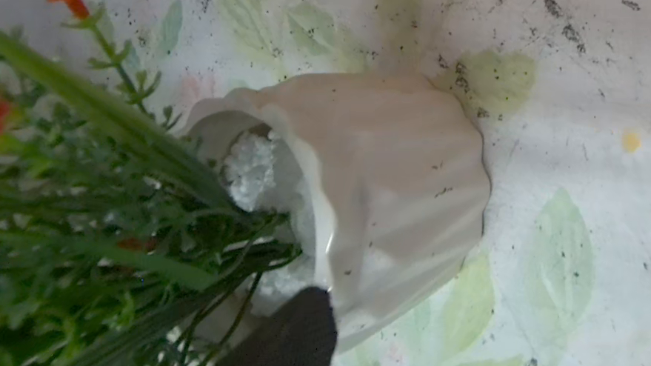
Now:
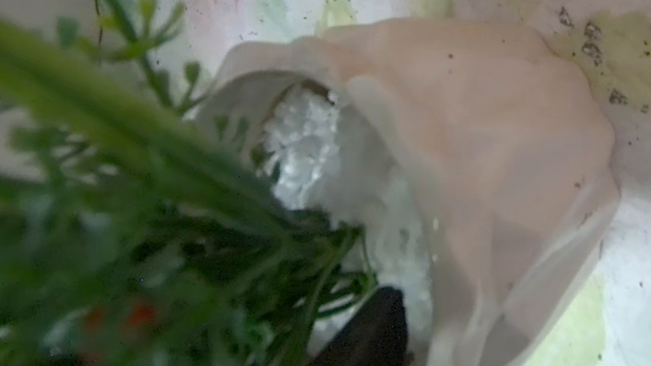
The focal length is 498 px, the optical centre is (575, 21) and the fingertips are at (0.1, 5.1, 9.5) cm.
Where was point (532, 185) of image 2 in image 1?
[389, 163]
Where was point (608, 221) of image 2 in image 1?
[481, 202]
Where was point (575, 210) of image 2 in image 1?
[431, 183]
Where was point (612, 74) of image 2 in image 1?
[476, 97]
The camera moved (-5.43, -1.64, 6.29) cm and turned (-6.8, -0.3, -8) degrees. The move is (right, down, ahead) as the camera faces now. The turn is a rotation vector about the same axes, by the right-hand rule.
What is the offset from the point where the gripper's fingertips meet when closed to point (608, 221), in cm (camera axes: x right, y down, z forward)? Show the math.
Same point in image 1: (481, 202)
Lens distortion: small
Corrected for the turn = (481, 202) rotated by (6.8, 0.3, 8) degrees = (467, 124)
Shift in x = 467 - 608 = -141 px
Pixels from centre = 467 - 575 = -108 px
Depth = (focal length · move right - pixels from centre · move ahead) / shift = (498 · (-5.43) - (-108) · 6.29) / (-141) = (-2704.14 - (-679.32)) / (-141) = -2024.82 / (-141) = 14.4 cm
Right of the camera ≈ 1.0 cm
Down from the camera ≈ 5.3 cm
Offset = (right, down, depth) - fingertips = (1.0, 5.3, 14.4) - (0.1, 5.1, 9.5) = (0.9, 0.2, 4.9) cm
Between the fingers? no
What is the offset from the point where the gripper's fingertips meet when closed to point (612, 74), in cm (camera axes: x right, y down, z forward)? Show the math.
Same point in image 1: (476, 97)
Lens distortion: small
Corrected for the turn = (476, 97) rotated by (6.8, 0.3, 8) degrees = (474, 23)
Shift in x = 474 - 612 = -138 px
Pixels from centre = 474 - 575 = -101 px
Depth = (focal length · move right - pixels from centre · move ahead) / shift = (498 · (-5.43) - (-101) · 6.29) / (-138) = (-2704.14 - (-635.29)) / (-138) = -2068.85 / (-138) = 15.0 cm
Right of the camera = (x - centre x) · depth / focal length = (612 - 575) · 15.0 / 498 = 1.1 cm
Down from the camera = (y - centre y) · depth / focal length = (74 - 21) · 15.0 / 498 = 1.6 cm
Offset = (right, down, depth) - fingertips = (1.1, 1.6, 15.0) - (0.1, 5.1, 9.5) = (1.0, -3.5, 5.5) cm
Between the fingers? no
